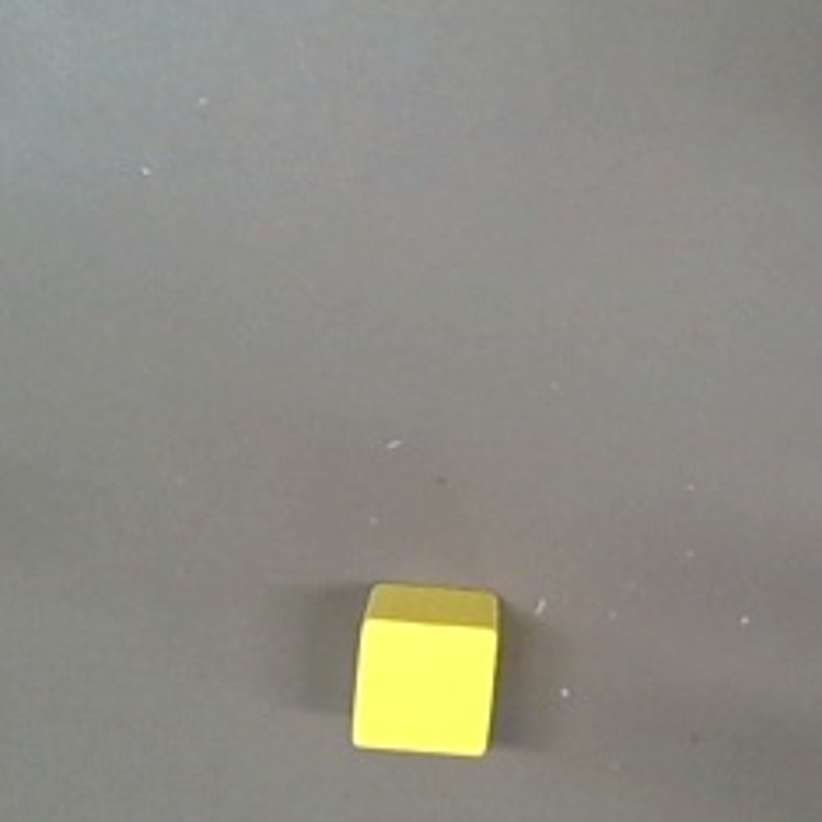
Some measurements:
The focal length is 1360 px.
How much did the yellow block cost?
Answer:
Can't tell from the photo.
To pick up the block at (428, 669), how wide is it across? In centimetres, please.
Answer:
About 5.2 cm
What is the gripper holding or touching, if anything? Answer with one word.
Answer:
Nothing
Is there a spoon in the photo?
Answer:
No, there isn't.
